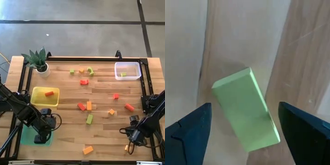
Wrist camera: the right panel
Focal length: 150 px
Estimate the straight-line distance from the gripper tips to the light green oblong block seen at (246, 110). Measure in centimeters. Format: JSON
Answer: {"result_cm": 0.5}
